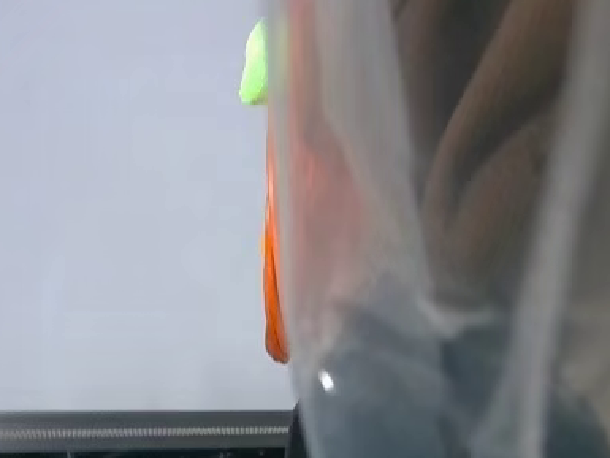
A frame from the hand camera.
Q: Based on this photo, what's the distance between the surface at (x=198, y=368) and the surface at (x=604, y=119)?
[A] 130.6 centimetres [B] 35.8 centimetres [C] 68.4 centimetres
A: [C] 68.4 centimetres
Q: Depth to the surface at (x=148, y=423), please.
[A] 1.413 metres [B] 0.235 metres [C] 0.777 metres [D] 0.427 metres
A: [C] 0.777 metres
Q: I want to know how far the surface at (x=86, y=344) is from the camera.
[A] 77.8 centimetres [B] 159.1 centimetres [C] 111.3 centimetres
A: [A] 77.8 centimetres
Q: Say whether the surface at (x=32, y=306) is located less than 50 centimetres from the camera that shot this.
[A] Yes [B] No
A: [B] No
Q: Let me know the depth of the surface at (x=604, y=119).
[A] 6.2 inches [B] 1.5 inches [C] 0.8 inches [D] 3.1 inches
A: [A] 6.2 inches
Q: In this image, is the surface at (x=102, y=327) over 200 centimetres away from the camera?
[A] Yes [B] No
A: [B] No
